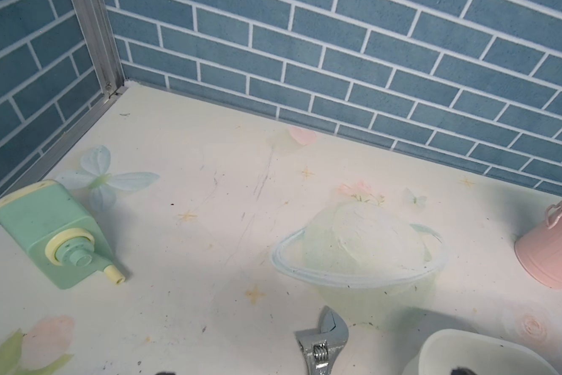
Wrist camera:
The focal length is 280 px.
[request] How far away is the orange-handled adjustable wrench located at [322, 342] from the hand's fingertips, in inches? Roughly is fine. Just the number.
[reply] 9
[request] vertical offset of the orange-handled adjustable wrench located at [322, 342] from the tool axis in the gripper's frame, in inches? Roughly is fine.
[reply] down by 7
